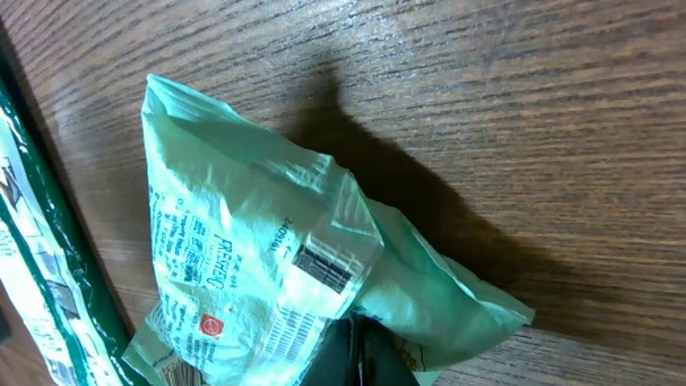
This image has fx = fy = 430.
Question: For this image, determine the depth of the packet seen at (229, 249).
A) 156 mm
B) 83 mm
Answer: B

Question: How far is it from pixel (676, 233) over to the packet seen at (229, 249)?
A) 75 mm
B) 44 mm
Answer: A

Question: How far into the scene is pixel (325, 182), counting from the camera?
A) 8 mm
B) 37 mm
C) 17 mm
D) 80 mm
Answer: D

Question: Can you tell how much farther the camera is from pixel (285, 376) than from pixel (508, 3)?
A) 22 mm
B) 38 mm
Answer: B

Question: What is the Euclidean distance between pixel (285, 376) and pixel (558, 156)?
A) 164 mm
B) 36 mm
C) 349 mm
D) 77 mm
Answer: D

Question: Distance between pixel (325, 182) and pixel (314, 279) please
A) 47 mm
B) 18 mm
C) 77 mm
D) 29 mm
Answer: B

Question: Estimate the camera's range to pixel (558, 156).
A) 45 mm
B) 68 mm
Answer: B

